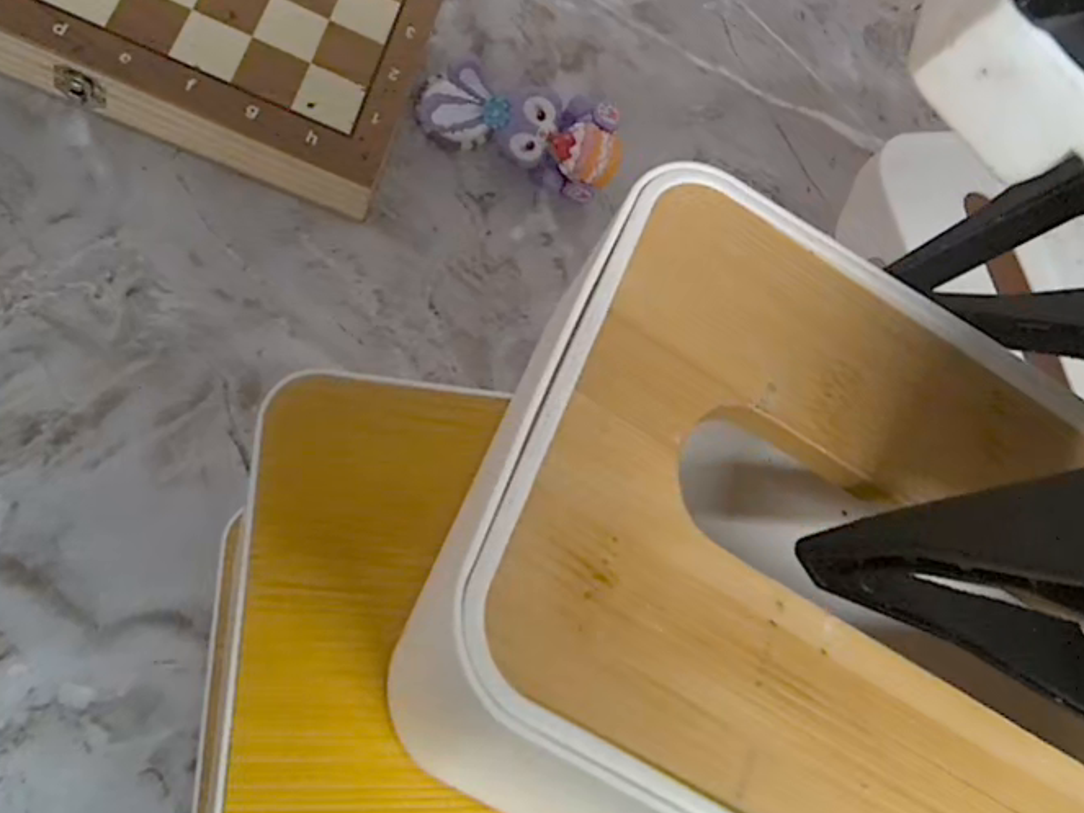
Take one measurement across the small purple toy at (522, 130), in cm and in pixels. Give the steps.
Actual size ~ 9.7 cm
Edges: (417, 98), (620, 161)
Size in pixels = sqrt((620 - 417)**2 + (161 - 98)**2) = 213 px
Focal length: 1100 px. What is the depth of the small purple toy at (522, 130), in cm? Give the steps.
Distance from the camera = focal length * actual size / size in pixels = 1100 * 9.7 / 213 = 50.1 cm
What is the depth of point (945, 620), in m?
0.202
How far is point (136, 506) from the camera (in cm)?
40.3
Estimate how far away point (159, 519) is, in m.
0.404
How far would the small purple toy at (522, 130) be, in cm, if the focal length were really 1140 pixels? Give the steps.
Distance from the camera = focal length * actual size / size in pixels = 1140 * 9.7 / 213 = 51.9 cm
